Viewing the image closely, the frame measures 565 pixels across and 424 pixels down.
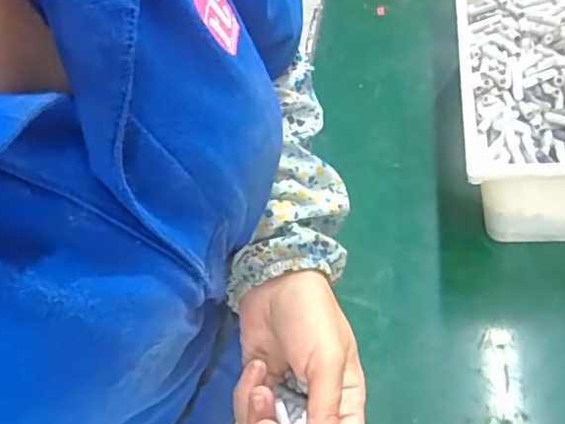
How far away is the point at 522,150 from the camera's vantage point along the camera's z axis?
0.477m

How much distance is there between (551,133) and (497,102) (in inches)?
2.33

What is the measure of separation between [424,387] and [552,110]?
28.5 centimetres

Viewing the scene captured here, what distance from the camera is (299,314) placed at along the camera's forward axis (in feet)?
0.987

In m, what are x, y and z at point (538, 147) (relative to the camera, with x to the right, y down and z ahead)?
(0.239, -0.060, 0.495)

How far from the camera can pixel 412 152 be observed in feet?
1.943

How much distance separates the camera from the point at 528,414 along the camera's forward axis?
395mm

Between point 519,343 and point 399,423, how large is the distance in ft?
0.382

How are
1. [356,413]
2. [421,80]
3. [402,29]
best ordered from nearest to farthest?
[356,413], [421,80], [402,29]

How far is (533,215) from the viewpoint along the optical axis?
1.476 feet

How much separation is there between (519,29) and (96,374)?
51.5 centimetres

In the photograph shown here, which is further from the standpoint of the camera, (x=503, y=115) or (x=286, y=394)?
(x=503, y=115)

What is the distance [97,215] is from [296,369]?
0.139 metres

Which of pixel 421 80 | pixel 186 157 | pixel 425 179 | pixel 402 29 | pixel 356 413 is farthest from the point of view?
pixel 402 29

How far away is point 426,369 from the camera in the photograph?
437 millimetres

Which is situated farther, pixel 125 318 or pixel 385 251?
pixel 385 251

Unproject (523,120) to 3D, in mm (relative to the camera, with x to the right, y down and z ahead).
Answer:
(225, -85, 499)

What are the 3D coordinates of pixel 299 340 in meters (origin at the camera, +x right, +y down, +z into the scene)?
(0.011, 0.067, 0.294)

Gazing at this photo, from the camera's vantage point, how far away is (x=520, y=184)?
1.353 feet

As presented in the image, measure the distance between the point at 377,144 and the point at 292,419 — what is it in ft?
1.228

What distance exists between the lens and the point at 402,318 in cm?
46.7

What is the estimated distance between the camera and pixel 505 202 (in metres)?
0.442

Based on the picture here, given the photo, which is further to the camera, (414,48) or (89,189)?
(414,48)
